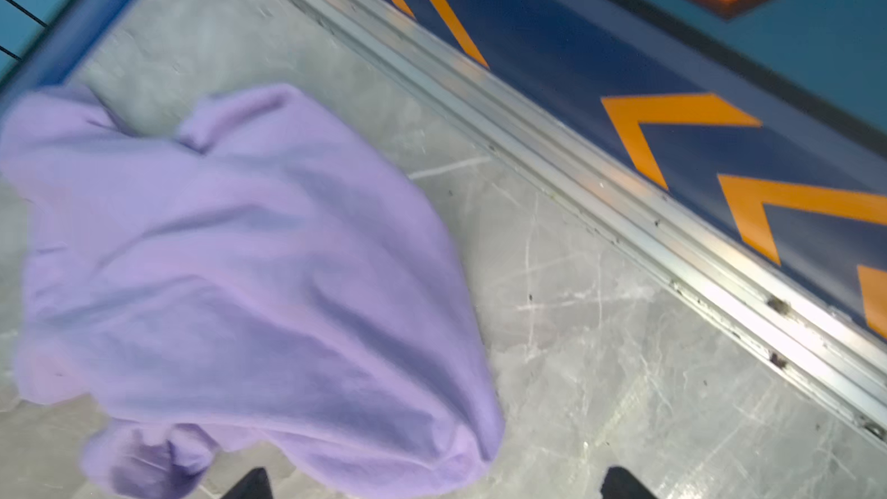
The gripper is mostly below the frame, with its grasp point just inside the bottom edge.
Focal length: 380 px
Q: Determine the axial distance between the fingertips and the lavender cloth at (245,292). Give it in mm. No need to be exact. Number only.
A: 110
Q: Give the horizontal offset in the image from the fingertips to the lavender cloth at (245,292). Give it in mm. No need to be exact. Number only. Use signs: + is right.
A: -97
